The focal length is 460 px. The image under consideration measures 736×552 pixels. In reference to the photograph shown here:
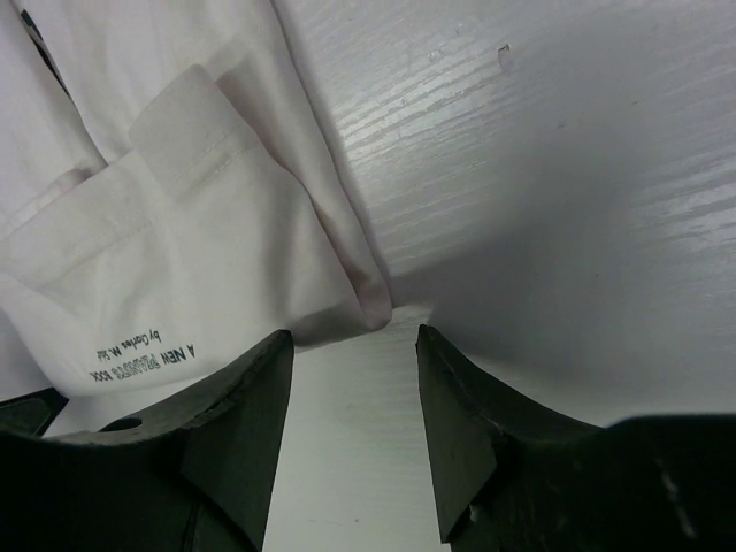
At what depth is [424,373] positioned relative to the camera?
134 millimetres

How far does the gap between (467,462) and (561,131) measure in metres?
0.082

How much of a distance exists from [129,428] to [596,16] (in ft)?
0.402

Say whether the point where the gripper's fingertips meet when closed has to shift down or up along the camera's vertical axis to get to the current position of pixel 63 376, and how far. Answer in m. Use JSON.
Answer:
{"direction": "down", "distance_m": 0.034}

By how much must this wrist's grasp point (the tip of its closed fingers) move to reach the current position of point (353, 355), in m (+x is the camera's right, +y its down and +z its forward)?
(-0.001, 0.009, 0.021)

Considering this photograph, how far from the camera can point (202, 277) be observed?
0.565ft

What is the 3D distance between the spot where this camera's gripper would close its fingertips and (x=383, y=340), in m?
0.016

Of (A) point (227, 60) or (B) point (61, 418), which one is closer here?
(A) point (227, 60)

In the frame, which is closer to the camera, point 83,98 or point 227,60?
point 227,60

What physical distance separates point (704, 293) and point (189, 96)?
0.152 metres

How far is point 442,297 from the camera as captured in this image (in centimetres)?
14.4

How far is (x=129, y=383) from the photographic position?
21.4cm

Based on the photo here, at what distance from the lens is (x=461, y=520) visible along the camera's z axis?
8.2 cm

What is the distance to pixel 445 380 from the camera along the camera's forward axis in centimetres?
9.8

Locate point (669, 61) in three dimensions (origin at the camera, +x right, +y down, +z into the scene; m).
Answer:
(0.064, -0.047, 0.097)

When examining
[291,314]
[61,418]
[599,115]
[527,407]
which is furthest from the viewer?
[61,418]

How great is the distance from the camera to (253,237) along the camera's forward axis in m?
0.154

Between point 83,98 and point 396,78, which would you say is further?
point 83,98

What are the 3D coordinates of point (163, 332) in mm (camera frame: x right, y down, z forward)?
(-85, 22, 186)

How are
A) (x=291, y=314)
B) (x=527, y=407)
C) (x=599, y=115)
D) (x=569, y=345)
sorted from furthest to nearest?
(x=291, y=314) → (x=569, y=345) → (x=599, y=115) → (x=527, y=407)

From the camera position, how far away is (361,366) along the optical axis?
0.560ft

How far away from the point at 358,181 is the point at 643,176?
7.6 cm

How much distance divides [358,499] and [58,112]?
20.7 cm

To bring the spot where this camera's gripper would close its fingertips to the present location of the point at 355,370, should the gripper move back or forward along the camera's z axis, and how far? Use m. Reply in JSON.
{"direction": "forward", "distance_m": 0.024}

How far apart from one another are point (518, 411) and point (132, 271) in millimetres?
166

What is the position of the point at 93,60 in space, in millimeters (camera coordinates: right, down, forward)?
(-98, -77, 158)

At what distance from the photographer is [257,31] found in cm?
13.2
